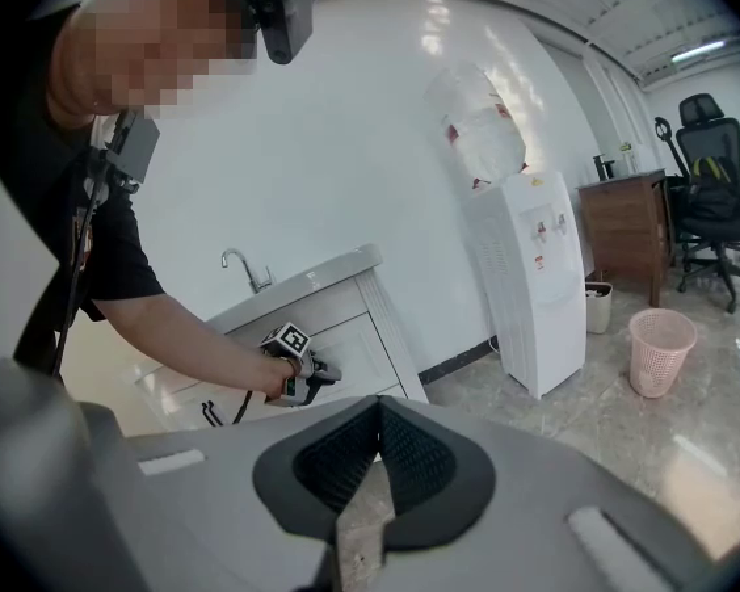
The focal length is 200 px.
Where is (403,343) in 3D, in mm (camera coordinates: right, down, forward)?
(87, 124, 506)

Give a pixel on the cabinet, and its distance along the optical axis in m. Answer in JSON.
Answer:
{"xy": [353, 343], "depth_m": 0.483}

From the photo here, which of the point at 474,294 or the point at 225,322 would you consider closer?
the point at 225,322

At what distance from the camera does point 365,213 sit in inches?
34.71

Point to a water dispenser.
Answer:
[532,284]

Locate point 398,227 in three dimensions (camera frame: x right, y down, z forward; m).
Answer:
(0.130, -0.321, 0.901)

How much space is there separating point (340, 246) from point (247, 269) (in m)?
0.442

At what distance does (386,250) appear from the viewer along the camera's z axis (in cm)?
91.5

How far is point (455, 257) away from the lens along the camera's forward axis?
0.940 m

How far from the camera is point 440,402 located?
0.880 metres

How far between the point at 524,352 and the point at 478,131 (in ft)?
2.732

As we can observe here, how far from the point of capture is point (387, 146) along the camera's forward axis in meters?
0.832

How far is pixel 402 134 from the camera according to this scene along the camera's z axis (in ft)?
2.701

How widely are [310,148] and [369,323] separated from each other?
88.5 centimetres

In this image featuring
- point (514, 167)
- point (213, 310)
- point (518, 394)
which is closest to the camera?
point (514, 167)

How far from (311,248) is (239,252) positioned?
333mm

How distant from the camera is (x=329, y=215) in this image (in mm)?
874

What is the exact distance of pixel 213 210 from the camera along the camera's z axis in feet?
2.706

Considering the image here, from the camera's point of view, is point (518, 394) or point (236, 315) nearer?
point (236, 315)
